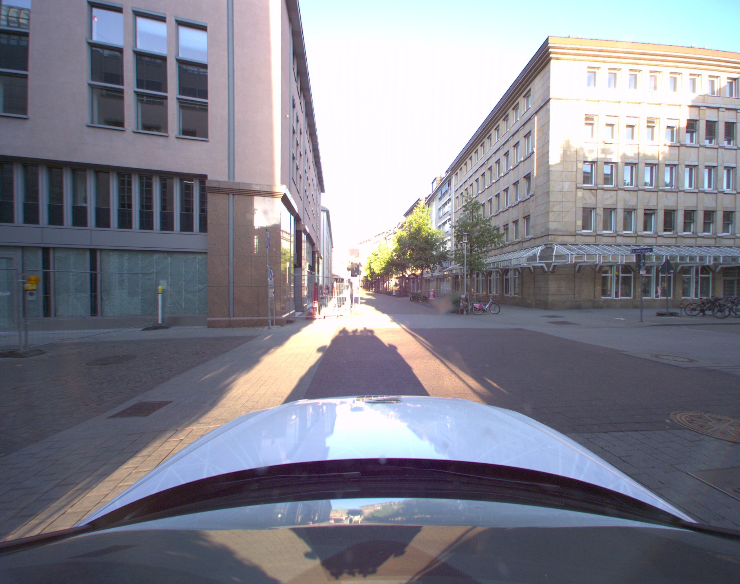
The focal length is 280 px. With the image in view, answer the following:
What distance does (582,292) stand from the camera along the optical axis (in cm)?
1831

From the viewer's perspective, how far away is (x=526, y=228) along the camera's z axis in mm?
20920

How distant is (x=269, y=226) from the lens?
35.6 ft

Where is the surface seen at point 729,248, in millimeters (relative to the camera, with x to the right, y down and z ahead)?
(23767, -2803, 18583)

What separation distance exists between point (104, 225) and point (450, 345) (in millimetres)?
12460

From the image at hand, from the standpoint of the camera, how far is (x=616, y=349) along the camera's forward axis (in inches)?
278

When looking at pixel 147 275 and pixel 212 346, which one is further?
pixel 147 275

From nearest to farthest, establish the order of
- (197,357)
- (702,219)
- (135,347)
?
(197,357) < (135,347) < (702,219)

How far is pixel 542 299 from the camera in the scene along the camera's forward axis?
18771 millimetres

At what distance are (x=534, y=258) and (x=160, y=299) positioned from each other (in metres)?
21.5

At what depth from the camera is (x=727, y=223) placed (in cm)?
1954

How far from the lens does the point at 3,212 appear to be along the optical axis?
361 inches

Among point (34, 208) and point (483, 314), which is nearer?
point (34, 208)

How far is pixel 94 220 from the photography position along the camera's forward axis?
9784mm

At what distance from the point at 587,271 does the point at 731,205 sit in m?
11.5

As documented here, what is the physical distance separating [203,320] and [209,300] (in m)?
0.97

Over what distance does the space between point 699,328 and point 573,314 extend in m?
5.08

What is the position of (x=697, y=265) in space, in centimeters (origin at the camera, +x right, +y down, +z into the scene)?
(2075, -162, 1783)

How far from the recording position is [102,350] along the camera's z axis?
7010 millimetres

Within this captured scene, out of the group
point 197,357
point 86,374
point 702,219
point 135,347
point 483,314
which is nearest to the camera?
point 86,374

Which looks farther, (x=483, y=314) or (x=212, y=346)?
(x=483, y=314)

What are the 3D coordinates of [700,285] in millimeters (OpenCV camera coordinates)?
(22338, -363, 19020)

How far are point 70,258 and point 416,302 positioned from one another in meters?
26.8
